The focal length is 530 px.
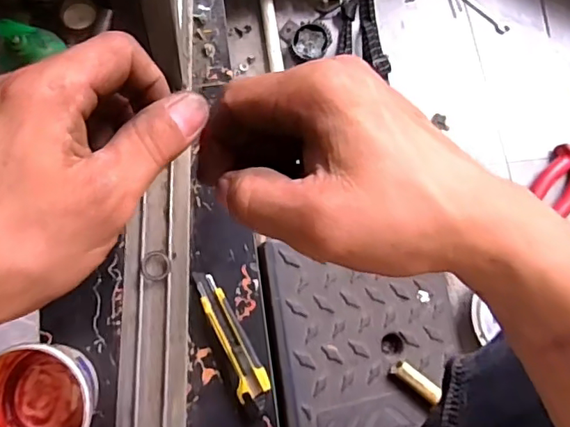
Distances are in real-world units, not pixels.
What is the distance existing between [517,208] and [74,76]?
18.7 cm

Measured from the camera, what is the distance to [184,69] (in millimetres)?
679

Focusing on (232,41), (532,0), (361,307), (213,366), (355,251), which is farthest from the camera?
(532,0)

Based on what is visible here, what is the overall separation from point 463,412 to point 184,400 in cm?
34.1

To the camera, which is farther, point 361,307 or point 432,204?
point 361,307

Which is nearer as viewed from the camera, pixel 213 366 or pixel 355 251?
pixel 355 251

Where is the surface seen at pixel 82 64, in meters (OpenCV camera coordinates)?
(-0.082, -0.061, 0.202)

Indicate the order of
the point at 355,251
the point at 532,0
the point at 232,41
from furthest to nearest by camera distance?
1. the point at 532,0
2. the point at 232,41
3. the point at 355,251

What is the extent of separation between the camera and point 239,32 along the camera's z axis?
78.0 cm

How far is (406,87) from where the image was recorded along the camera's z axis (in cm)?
81.9

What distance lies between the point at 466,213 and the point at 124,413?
0.523 metres

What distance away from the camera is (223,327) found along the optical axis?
634 mm

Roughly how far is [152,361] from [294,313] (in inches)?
6.92

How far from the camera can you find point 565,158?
31.78 inches

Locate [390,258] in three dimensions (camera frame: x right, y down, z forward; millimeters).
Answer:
(39, 16, 214)

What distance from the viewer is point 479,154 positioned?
81.2 cm

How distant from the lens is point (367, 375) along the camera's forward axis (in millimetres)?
698

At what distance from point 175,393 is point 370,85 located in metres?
0.498

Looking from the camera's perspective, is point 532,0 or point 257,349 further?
point 532,0

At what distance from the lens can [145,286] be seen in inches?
24.97

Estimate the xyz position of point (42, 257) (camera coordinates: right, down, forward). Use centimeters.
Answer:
(-8.7, 1.6, 18.5)

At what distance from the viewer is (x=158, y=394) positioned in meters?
0.625

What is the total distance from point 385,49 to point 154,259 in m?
0.474
